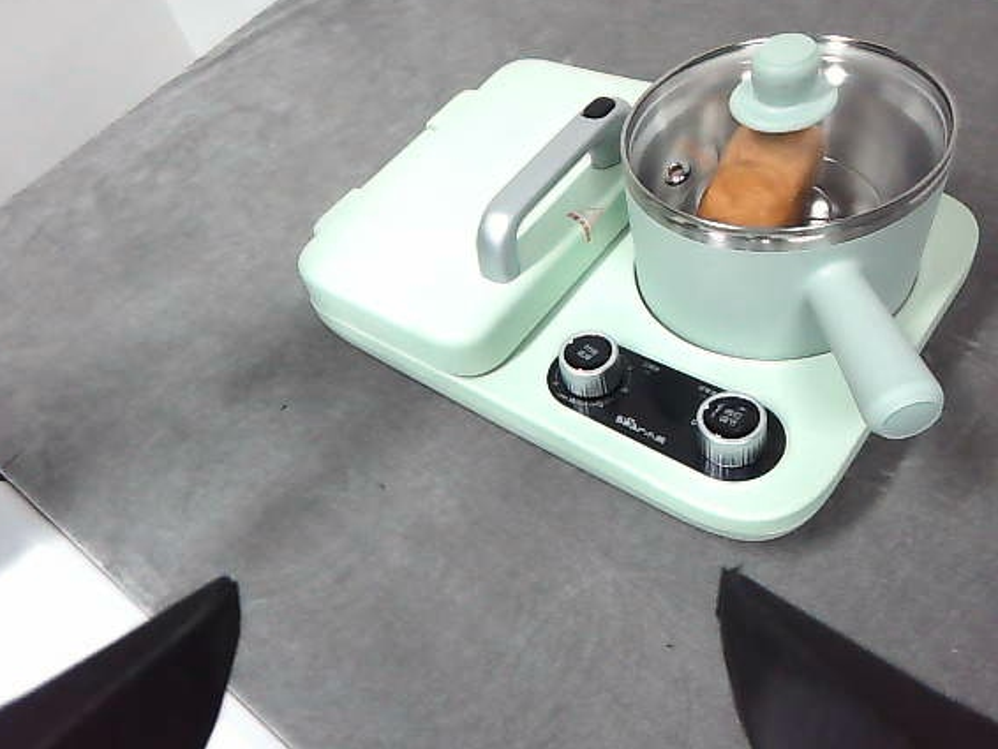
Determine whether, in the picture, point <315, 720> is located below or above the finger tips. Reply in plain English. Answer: In the picture, point <315, 720> is below the finger tips.
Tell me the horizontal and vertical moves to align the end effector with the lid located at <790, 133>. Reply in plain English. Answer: It needs 0.148 m to the right and 0.058 m up.
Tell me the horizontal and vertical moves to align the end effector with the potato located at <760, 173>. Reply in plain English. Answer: It needs 0.140 m to the right and 0.038 m up.
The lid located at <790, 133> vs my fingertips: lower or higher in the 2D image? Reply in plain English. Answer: In the 2D image, the lid located at <790, 133> appears higher than the fingertips.
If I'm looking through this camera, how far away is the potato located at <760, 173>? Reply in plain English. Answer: That's 0.396 m.
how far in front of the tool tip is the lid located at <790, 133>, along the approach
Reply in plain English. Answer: Estimated 0.295 m.
